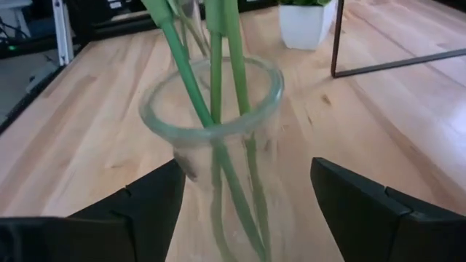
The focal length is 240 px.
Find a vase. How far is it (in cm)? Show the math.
Location: (304, 20)
Endpoints: (280, 28), (330, 24)
Size in the image = sqrt((330 - 280)^2 + (28 - 24)^2) = 50 px
Physical size ≈ 7.2 cm
Distance from the camera = focal length * physical size / size in the image = 240 * 7.2 / 50 = 34.6 cm
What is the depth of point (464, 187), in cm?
18.0
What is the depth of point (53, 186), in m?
0.25
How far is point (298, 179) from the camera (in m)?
0.21
